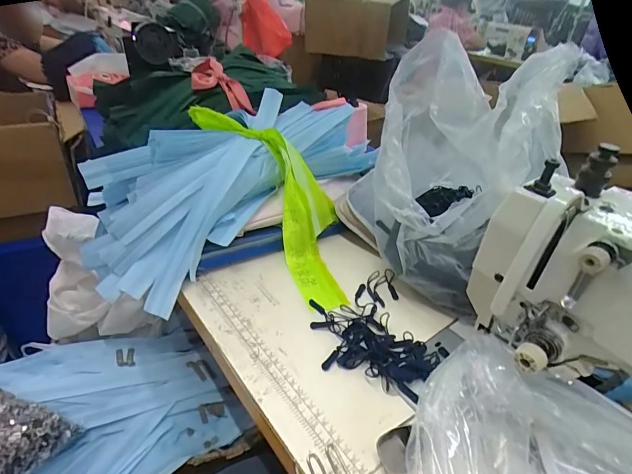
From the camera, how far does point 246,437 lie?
594 millimetres

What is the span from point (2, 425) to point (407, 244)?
21.49 inches

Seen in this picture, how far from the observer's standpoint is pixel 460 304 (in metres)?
0.456

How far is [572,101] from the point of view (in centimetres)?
100.0

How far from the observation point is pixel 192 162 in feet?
1.610

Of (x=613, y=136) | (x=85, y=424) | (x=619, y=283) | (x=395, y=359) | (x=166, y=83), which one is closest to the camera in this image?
(x=619, y=283)

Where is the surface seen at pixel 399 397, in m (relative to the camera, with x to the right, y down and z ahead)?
(0.085, 0.163, 0.373)

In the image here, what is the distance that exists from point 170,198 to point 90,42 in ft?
2.688

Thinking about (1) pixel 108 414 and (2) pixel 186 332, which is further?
(2) pixel 186 332

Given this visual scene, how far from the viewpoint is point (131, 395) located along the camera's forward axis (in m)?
0.566

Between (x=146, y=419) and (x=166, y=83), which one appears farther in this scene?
(x=166, y=83)

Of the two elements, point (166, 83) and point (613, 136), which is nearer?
point (166, 83)

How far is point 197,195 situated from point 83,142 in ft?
1.856

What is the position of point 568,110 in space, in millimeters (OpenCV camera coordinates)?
(694, -348, 1009)

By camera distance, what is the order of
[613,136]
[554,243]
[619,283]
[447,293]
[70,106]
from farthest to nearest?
[613,136]
[70,106]
[447,293]
[554,243]
[619,283]

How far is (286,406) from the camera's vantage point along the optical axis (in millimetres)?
356

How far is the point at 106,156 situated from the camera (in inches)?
18.58

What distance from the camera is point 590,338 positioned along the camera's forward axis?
261 millimetres

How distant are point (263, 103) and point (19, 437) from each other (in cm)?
57.3

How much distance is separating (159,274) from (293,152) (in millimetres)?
267

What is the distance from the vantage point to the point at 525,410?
0.313 metres

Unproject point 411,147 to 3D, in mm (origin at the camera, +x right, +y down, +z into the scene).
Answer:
(118, -110, 452)

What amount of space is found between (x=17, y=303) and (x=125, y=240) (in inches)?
24.57
